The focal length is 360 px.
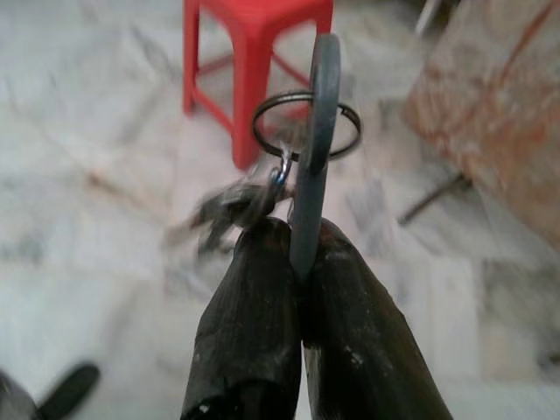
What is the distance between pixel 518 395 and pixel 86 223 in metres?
1.123

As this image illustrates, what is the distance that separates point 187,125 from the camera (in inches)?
42.81

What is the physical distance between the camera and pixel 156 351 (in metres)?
0.753

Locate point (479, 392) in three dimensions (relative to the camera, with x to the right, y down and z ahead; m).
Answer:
(0.452, 0.429, 0.794)

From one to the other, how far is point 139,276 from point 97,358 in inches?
7.51

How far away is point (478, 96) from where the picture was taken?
0.710 meters

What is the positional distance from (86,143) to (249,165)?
19.29 inches

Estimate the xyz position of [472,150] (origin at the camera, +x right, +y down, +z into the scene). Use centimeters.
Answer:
(42.4, -12.1, 77.3)

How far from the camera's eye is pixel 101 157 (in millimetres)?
998

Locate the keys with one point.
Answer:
(229, 202)

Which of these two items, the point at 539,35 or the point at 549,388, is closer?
the point at 539,35

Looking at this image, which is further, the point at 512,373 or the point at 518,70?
the point at 512,373

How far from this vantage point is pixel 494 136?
2.365ft

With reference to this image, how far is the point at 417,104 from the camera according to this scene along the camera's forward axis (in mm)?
824

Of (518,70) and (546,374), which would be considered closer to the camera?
(518,70)

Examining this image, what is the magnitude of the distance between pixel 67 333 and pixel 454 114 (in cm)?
97.7

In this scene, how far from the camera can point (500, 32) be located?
0.626m

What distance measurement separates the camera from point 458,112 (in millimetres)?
757
